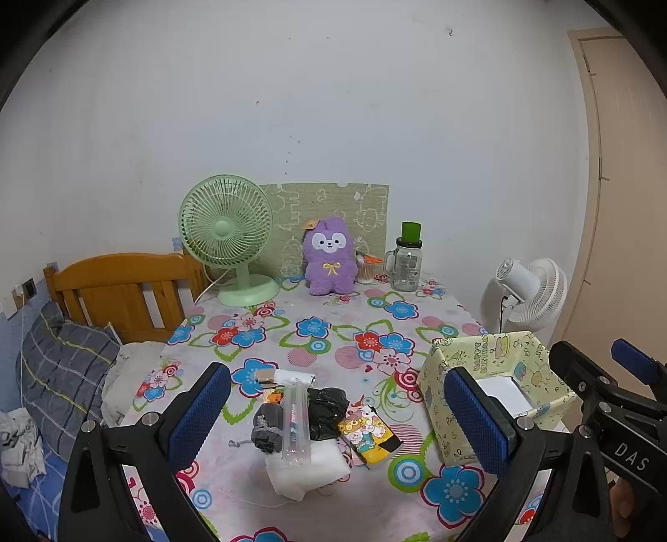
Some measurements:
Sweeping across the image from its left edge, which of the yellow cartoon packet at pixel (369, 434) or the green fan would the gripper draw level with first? the green fan
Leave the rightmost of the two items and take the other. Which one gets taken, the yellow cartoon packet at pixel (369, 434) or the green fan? the green fan
